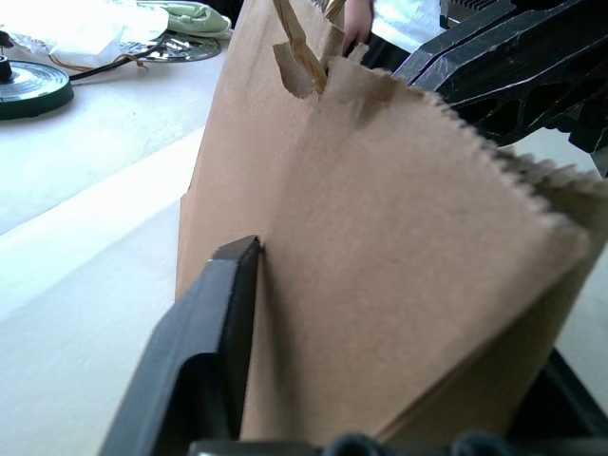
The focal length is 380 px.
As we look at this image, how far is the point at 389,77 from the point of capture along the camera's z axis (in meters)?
0.064

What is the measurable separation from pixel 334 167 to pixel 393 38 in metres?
0.760

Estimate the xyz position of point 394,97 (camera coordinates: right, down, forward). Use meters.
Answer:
(0.016, -0.023, 0.064)

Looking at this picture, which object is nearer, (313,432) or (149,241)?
(313,432)

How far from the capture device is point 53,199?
21.3 cm

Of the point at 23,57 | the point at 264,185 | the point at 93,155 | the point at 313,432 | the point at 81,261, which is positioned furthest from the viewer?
the point at 23,57

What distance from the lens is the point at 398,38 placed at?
0.718m

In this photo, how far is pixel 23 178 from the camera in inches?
8.86

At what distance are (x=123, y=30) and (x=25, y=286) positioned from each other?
336mm

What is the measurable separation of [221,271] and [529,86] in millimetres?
80

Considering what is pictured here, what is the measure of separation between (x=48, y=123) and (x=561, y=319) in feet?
1.121

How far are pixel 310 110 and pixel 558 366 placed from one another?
2.76 inches

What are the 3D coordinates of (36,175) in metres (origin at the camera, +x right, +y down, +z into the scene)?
(-0.165, -0.034, 0.229)

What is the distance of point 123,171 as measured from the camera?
0.808ft

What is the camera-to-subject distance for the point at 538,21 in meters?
0.083

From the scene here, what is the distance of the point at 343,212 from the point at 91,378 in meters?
0.124

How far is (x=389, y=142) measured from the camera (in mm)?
64

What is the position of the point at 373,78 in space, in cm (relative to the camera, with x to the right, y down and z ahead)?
(1.3, -2.8, 6.7)

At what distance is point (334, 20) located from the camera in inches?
3.31

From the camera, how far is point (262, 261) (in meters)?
0.098

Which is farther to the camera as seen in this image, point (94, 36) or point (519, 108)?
point (94, 36)

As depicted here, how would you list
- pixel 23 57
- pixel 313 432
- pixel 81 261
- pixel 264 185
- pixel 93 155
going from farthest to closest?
1. pixel 23 57
2. pixel 93 155
3. pixel 81 261
4. pixel 264 185
5. pixel 313 432

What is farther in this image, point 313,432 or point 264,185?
point 264,185
